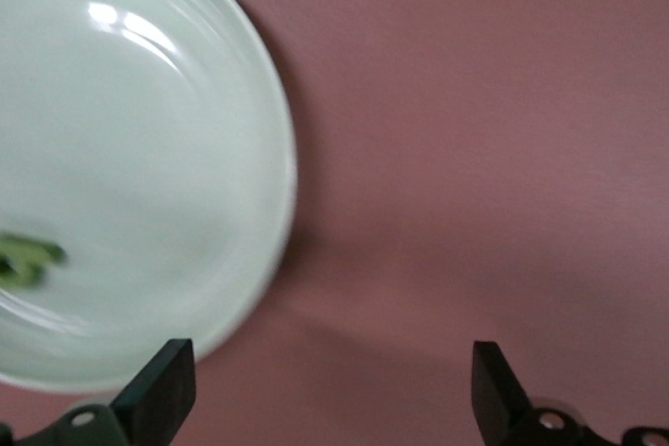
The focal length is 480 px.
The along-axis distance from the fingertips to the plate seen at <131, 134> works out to 51 mm.
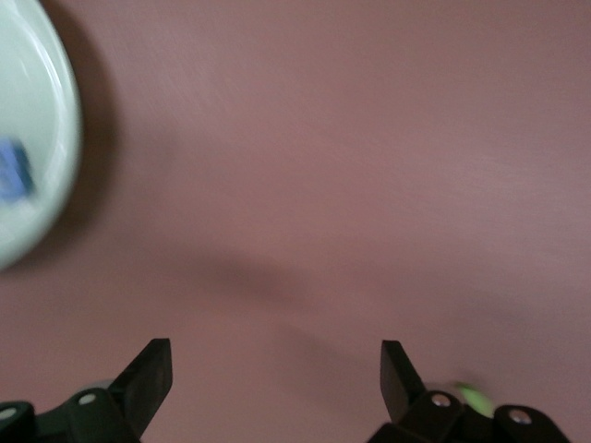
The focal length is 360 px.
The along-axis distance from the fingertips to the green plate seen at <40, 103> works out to 66 mm.
